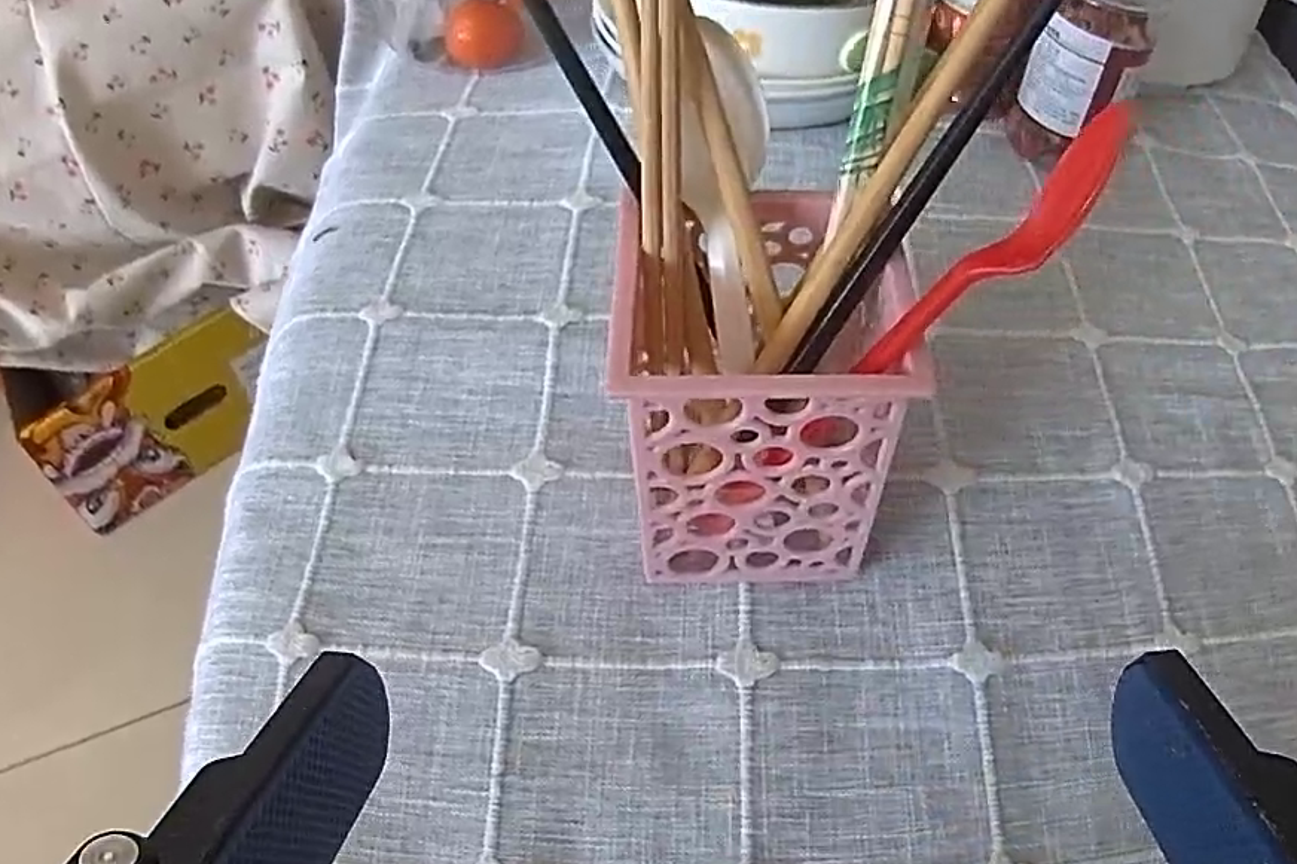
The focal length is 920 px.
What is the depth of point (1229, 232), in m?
0.418
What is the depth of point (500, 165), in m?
0.406
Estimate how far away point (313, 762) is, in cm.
8.7
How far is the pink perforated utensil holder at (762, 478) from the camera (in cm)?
22.5
